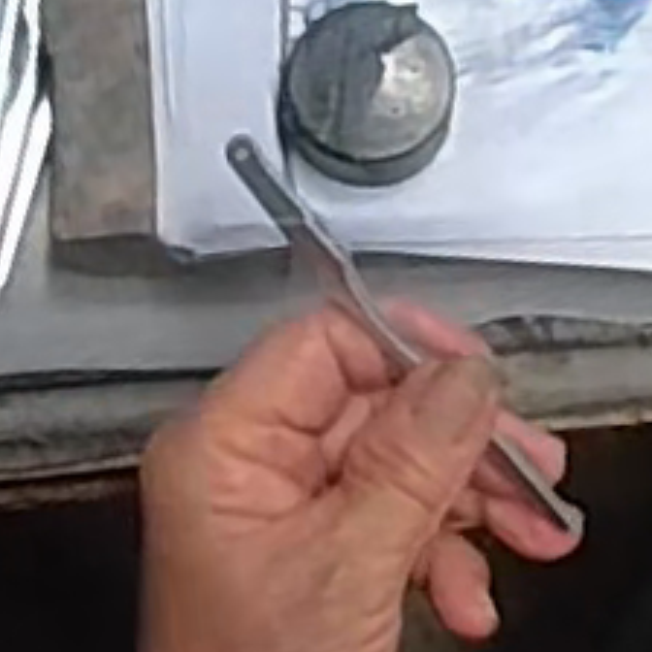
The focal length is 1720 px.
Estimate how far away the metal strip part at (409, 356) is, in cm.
34.1
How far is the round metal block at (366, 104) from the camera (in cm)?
39.3
